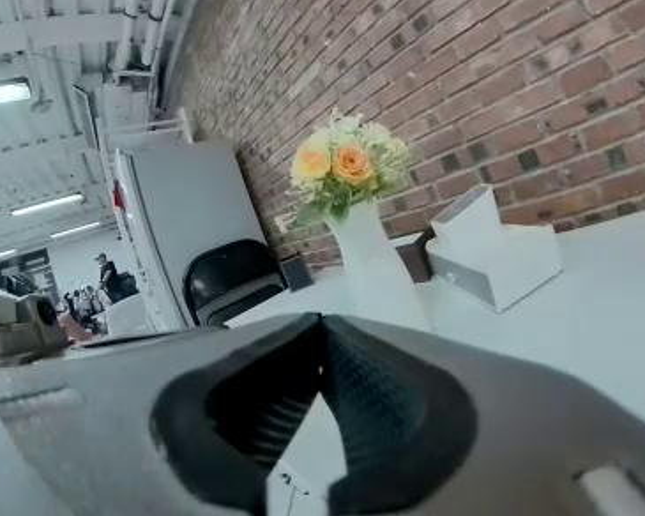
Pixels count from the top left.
Question: Distance from camera: which is greater, the spot at pixel (276, 235) or the spot at pixel (207, 211)?
Answer: spot at pixel (276, 235)

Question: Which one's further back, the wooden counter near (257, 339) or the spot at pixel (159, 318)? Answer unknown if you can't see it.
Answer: unknown

Question: i need the depth for the spot at pixel (301, 241)
Use meters. Leave out the unit.
Answer: 1.23

